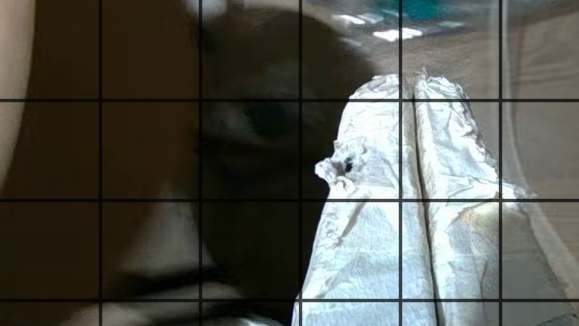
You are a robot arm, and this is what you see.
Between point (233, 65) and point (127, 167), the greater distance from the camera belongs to point (233, 65).
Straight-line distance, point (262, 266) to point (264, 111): 223 millimetres.
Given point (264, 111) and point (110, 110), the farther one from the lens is point (264, 111).
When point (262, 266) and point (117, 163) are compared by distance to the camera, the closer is point (117, 163).
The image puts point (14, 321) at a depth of 330 millimetres.
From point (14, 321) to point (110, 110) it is 123 millimetres.
